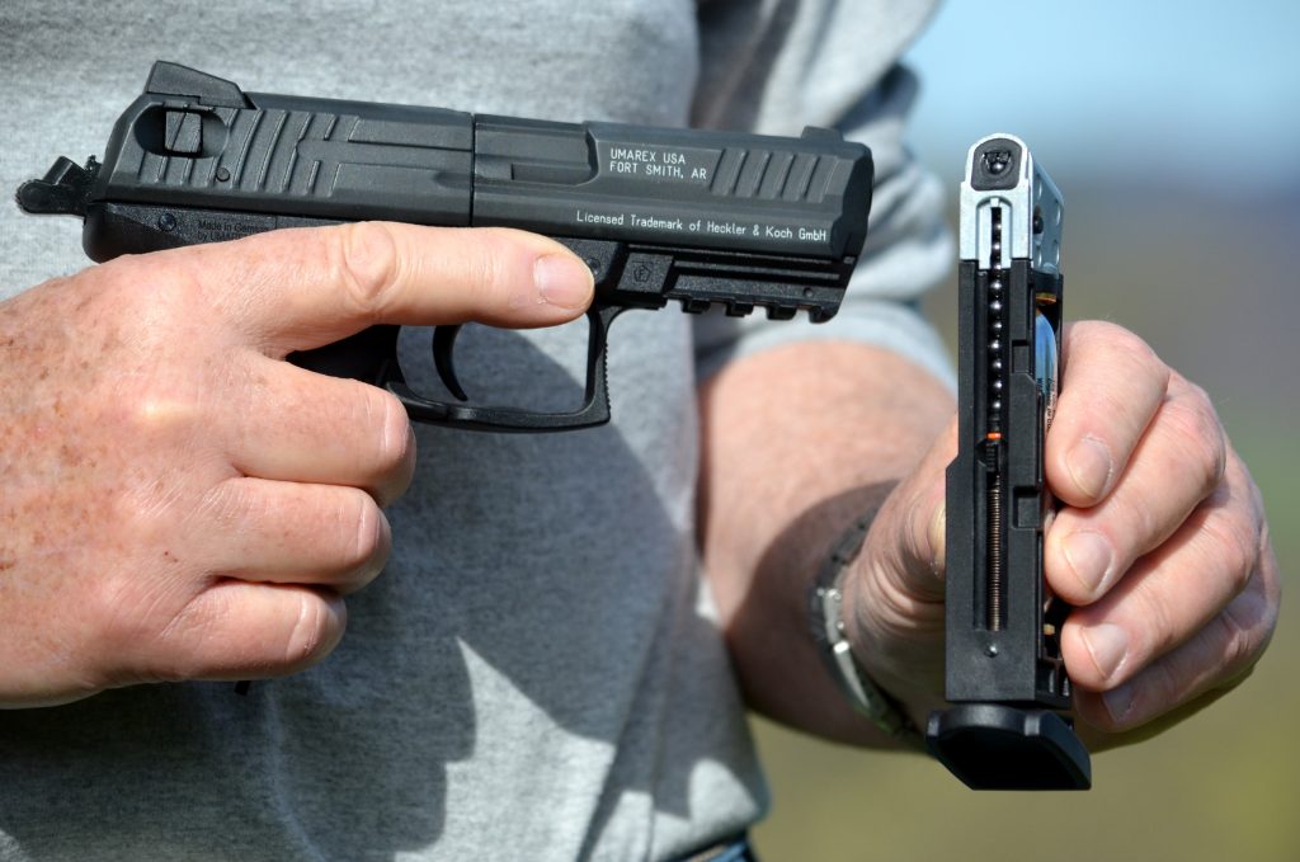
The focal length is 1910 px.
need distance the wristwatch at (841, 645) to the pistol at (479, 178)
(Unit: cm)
It comes to 15.9 centimeters.

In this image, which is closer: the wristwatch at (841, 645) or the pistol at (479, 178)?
Going with the pistol.

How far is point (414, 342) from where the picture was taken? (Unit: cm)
Approximately 46.8 centimeters.

